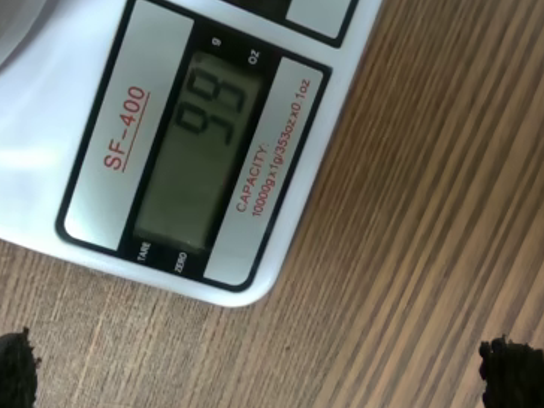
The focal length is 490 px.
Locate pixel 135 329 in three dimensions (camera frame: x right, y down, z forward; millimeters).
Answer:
(-44, 40, 157)

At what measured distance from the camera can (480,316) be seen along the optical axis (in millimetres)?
161

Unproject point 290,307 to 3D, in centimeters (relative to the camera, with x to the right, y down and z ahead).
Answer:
(0.6, 3.3, 15.8)

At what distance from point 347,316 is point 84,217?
0.285 ft

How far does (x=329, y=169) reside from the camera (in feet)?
0.50

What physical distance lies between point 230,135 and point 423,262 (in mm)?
76

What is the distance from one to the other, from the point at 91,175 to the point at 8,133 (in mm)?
23

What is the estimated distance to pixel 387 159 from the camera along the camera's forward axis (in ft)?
0.50

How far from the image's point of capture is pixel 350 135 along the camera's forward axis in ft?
0.49

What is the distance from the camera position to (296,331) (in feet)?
0.52

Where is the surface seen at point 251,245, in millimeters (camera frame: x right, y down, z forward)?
(-6, 12, 137)

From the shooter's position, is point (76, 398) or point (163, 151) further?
point (76, 398)

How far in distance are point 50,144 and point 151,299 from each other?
5.9cm

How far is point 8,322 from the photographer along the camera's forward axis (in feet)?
0.51

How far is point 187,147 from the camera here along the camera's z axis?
0.13 m

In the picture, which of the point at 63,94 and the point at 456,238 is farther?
the point at 456,238

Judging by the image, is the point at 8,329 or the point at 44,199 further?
the point at 8,329

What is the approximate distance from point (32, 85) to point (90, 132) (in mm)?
18

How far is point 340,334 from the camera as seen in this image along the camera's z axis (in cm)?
16.0

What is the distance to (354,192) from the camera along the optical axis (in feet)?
0.50

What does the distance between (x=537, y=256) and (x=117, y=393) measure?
5.70 inches
